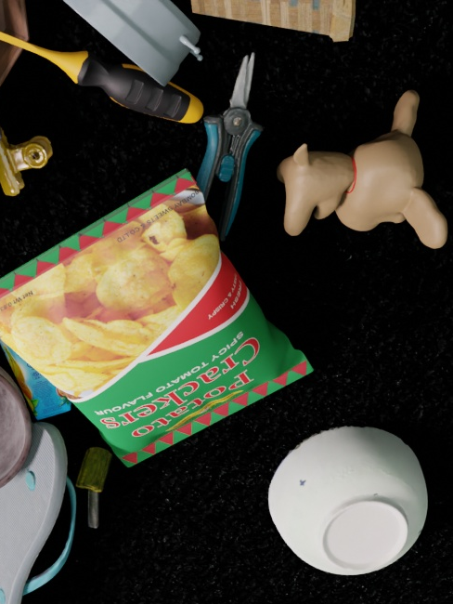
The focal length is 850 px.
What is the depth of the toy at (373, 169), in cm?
65.6
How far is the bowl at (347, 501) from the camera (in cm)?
80.9
